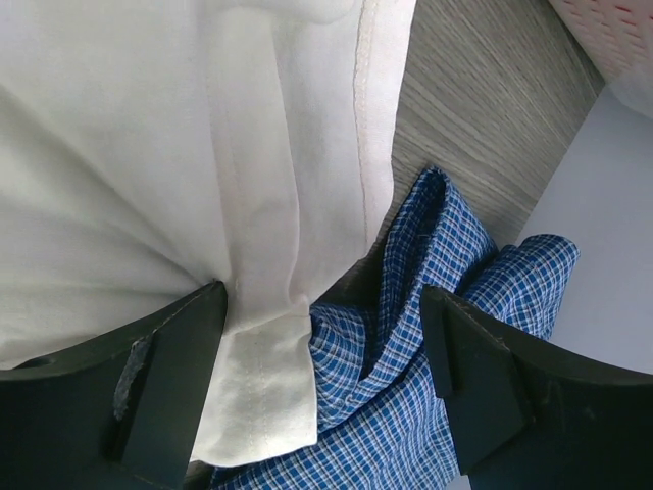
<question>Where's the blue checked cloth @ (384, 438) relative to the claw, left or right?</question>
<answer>Right</answer>
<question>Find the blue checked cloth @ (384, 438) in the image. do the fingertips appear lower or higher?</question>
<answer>Higher</answer>
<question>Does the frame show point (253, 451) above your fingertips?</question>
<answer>No</answer>
